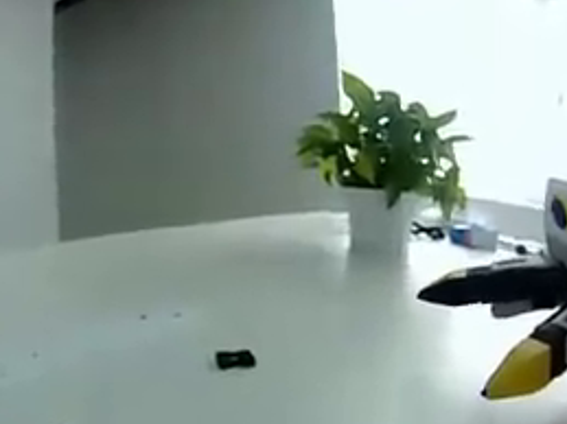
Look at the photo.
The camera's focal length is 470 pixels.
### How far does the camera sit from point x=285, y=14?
The camera is 245.0 cm from point x=285, y=14.

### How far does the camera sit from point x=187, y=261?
The camera is 71.8 cm from point x=187, y=261.

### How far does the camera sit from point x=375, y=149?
The camera is 86.4 cm from point x=375, y=149.

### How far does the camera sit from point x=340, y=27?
The camera is 237.2 cm from point x=340, y=27.

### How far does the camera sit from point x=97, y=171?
The camera is 309.0 cm from point x=97, y=171.

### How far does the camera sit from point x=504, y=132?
The camera is 207.6 cm from point x=504, y=132.

